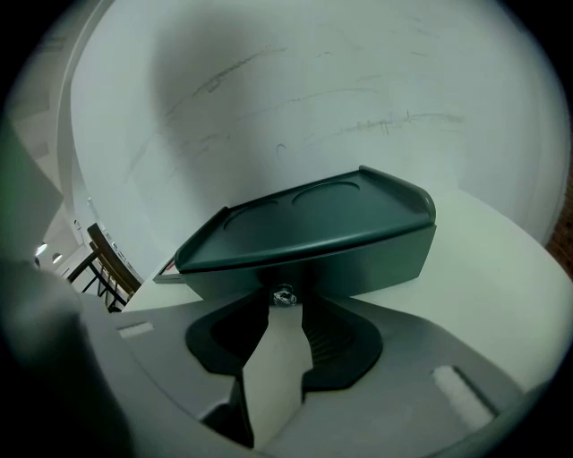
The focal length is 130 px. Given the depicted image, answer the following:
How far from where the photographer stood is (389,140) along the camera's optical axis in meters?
0.153

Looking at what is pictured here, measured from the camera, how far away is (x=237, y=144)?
0.183m

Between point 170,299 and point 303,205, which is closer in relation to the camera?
point 303,205

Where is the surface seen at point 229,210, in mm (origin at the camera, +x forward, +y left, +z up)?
(234, 105, 29)

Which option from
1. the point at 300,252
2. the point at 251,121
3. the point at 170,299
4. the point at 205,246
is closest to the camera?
the point at 300,252

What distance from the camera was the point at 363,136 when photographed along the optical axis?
0.517 ft

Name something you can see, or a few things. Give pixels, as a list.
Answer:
- small shiny drawer knob (285, 296)

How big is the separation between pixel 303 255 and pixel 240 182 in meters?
0.172

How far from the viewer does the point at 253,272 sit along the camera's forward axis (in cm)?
11.7

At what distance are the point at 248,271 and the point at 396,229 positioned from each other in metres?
0.122

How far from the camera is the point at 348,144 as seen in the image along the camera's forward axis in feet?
0.548

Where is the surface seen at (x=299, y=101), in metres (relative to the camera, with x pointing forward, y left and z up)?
(0.145, -0.016, 0.171)

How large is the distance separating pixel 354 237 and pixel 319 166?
0.466 ft

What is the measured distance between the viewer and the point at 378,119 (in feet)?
0.461

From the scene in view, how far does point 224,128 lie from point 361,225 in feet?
0.751

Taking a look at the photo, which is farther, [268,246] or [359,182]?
[359,182]

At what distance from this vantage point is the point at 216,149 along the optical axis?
0.190 meters

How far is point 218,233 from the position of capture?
0.157m
